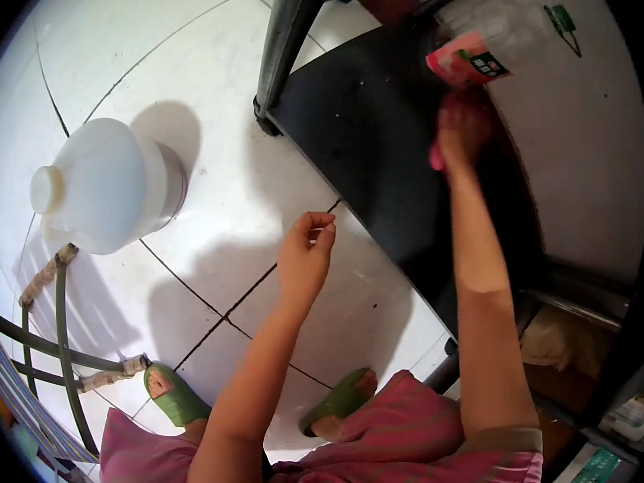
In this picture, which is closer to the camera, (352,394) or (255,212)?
(255,212)

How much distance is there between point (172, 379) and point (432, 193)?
25.39 inches

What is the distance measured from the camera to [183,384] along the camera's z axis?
0.426 metres

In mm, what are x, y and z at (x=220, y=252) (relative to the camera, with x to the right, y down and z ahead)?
(-180, 19, 417)

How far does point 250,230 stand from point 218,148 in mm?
157

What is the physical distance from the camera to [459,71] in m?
0.286

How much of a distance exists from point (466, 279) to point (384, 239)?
149 millimetres

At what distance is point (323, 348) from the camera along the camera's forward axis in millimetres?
554

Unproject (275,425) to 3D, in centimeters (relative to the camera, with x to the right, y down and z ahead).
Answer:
(-25.0, 93.5, 99.7)

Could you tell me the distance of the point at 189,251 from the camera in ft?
1.312

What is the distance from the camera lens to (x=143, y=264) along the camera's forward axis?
14.64 inches

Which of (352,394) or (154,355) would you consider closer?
(154,355)

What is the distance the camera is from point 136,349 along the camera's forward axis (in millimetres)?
390

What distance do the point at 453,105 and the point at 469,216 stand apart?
8.30 inches

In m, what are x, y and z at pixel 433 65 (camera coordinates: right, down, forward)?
(0.181, -0.295, 0.305)

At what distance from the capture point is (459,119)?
1.143 feet

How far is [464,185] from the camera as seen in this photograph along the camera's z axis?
1.067 feet

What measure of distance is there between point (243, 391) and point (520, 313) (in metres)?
0.878

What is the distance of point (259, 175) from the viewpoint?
41.4 centimetres

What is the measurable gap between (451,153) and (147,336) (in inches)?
26.40
